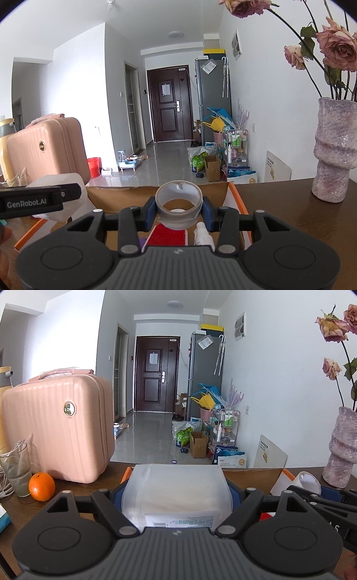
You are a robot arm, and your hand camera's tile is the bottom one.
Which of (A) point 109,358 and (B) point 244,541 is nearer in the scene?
(B) point 244,541

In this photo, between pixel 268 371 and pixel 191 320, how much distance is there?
132.65 inches

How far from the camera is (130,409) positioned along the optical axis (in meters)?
4.507

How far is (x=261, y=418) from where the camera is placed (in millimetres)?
1369

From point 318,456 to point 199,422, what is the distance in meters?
2.043

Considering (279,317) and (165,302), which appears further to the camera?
(165,302)

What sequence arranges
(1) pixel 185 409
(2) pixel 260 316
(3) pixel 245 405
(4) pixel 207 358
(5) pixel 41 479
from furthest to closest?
(1) pixel 185 409
(4) pixel 207 358
(3) pixel 245 405
(2) pixel 260 316
(5) pixel 41 479

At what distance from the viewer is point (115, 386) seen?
11.031 ft

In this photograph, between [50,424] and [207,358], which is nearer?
[50,424]

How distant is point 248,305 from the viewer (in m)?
1.408

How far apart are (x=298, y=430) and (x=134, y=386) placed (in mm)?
4266

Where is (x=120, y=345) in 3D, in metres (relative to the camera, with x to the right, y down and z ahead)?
(-1.316, -2.041, 3.322)

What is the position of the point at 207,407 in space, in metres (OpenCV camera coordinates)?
(0.425, -0.396, 2.446)

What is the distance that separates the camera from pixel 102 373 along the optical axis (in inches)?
98.20

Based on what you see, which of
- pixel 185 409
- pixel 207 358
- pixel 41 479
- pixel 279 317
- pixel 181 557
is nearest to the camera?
pixel 181 557

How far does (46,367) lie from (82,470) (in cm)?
300.2

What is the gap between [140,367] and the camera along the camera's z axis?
426.7 centimetres

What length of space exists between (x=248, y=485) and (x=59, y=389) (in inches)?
16.56

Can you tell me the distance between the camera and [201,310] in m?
3.066

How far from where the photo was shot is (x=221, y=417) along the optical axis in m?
1.834

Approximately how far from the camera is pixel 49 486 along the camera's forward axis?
0.260m

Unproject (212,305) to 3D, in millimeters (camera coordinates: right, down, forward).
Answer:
(667, -2581, 2586)

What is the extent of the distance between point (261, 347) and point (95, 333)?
2264mm
